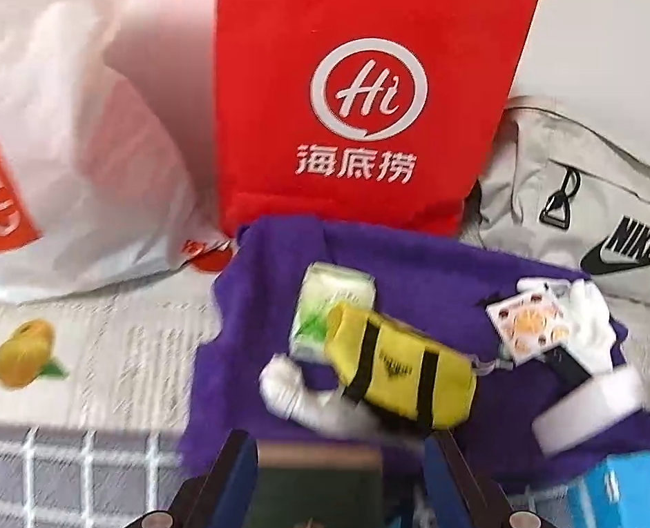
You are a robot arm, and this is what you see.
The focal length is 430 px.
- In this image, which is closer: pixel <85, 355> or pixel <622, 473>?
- Pixel <622, 473>
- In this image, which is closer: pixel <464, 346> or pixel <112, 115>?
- Pixel <112, 115>
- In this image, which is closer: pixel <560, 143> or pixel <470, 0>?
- Pixel <470, 0>
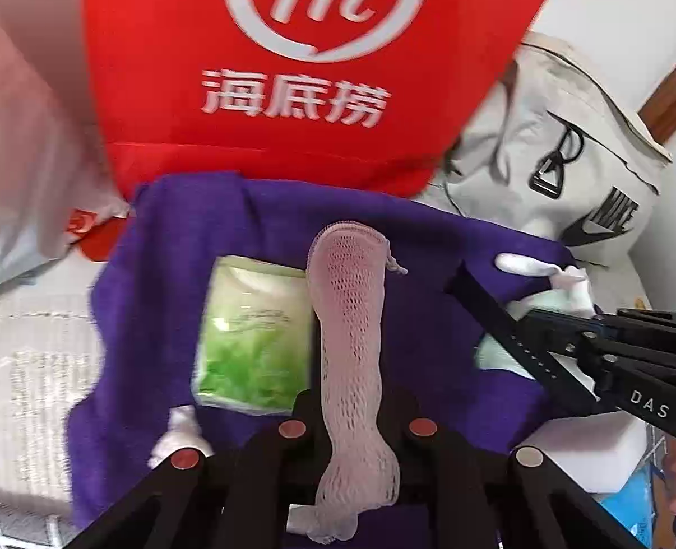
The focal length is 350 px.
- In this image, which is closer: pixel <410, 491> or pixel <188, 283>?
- Pixel <410, 491>
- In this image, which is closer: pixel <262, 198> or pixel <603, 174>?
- Pixel <262, 198>
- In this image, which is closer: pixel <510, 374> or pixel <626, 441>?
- Pixel <626, 441>
